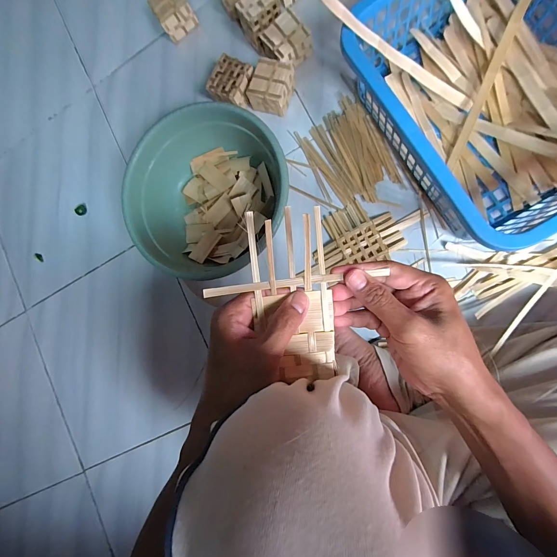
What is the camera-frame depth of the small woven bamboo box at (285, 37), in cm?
54.3
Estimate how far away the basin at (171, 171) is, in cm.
54.6
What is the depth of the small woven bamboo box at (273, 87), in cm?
54.5
